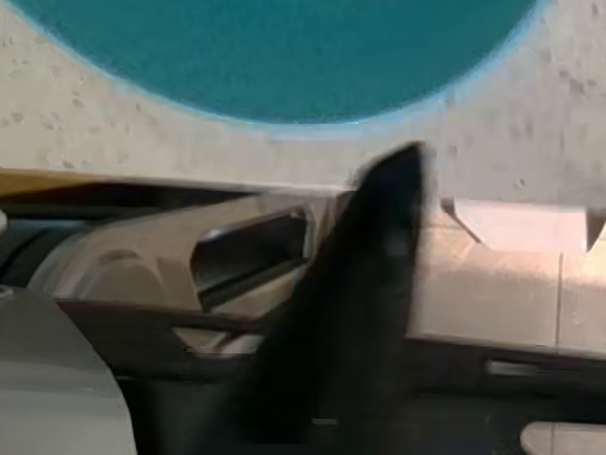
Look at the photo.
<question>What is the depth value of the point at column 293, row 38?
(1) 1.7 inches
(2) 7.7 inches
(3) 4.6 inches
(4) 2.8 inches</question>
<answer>(2)</answer>
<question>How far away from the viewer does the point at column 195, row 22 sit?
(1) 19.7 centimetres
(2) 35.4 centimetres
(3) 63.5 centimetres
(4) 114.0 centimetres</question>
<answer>(1)</answer>
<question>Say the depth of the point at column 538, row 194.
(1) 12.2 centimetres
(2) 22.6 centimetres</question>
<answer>(2)</answer>
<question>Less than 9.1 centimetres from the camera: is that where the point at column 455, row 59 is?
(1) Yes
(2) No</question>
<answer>(2)</answer>
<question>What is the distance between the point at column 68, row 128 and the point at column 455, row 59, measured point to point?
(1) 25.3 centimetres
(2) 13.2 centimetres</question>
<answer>(2)</answer>
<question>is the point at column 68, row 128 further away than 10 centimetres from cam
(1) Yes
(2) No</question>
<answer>(1)</answer>
